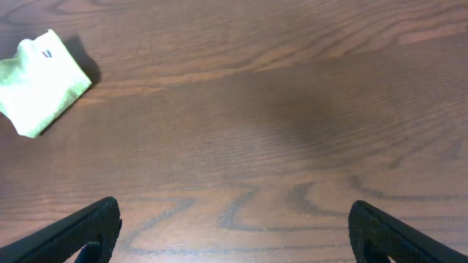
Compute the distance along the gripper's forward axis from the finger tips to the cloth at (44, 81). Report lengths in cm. 29.6
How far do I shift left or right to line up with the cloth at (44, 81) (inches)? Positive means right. -11.7
